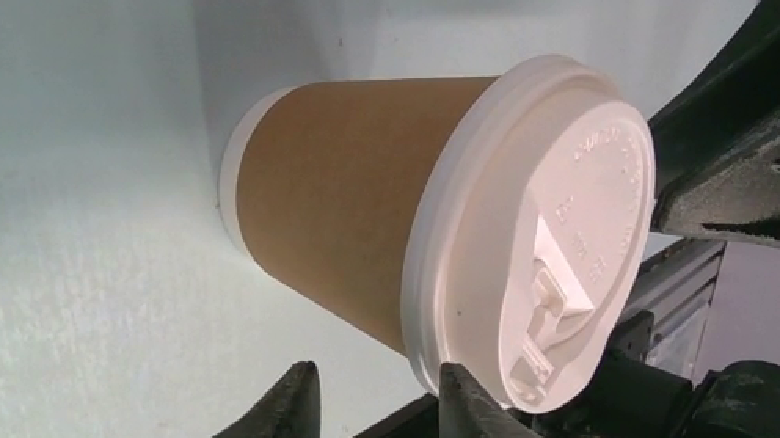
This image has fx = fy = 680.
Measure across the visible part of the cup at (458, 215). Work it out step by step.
Physical size ≈ 12.3 cm
Edges: (222, 168), (642, 253)
Size in pixels = √((642 − 222)² + (253 − 168)²) = 429 px
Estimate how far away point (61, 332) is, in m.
0.182
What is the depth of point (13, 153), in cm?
15.9
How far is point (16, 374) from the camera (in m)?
0.175
